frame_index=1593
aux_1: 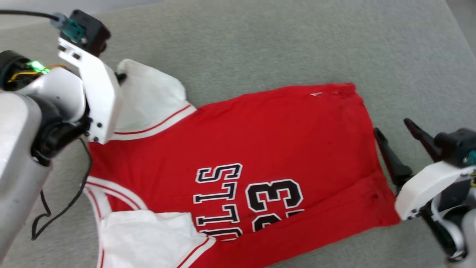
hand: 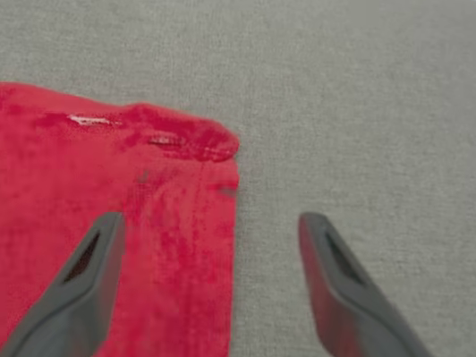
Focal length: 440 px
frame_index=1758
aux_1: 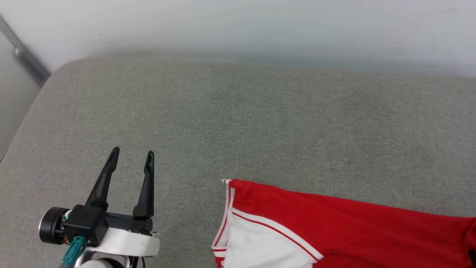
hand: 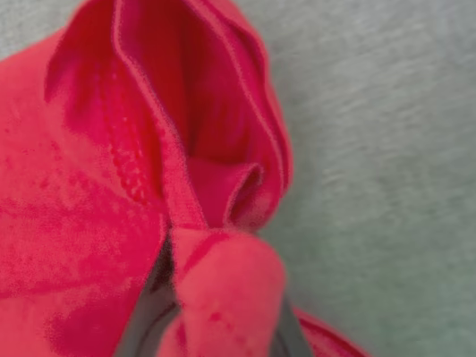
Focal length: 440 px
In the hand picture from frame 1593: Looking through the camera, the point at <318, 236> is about 9.9 centimeters away.
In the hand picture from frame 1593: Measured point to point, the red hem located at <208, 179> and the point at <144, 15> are 14.9 centimeters apart.
